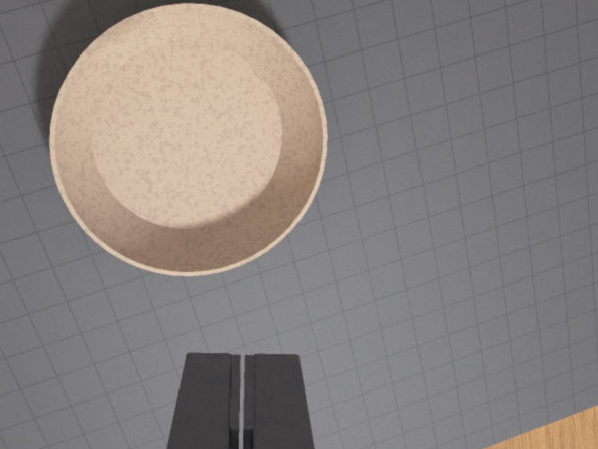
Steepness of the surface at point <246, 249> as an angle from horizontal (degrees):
65°
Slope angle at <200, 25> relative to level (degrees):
58°
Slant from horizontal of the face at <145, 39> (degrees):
56°
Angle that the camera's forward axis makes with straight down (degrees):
25°
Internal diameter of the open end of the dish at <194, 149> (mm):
100 millimetres
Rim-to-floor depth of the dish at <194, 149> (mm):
20 millimetres
